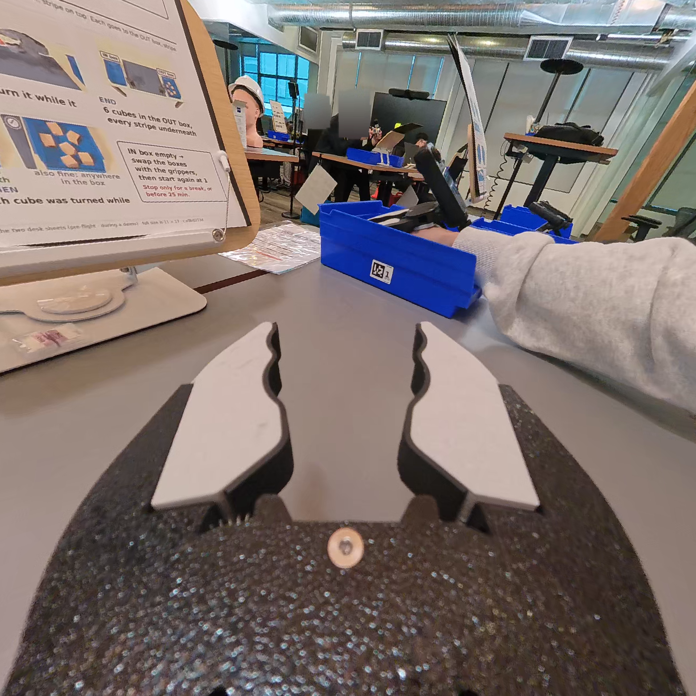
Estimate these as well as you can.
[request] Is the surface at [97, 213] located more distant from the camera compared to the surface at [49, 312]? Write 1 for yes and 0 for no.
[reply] 0
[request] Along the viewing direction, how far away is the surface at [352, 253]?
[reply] 502 mm
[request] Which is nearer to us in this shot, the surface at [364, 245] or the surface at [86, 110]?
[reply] the surface at [86, 110]
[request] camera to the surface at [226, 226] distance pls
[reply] 302 mm
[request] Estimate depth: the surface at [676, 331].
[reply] 269 mm
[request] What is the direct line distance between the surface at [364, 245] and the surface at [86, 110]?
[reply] 342 mm
